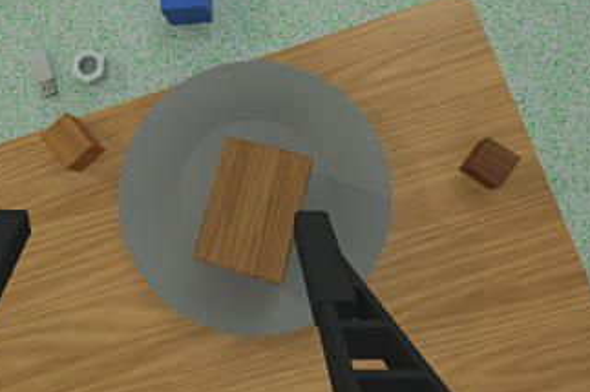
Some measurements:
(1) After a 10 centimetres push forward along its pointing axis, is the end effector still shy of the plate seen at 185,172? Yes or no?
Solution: yes
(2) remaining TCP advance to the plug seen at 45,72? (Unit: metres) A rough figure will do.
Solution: 0.32
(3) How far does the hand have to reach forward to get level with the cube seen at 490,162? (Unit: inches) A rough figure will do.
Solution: 8
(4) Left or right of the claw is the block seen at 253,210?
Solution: right
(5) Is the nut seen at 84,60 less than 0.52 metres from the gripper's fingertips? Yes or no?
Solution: yes
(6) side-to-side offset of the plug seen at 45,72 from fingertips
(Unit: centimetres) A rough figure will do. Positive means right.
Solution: -12
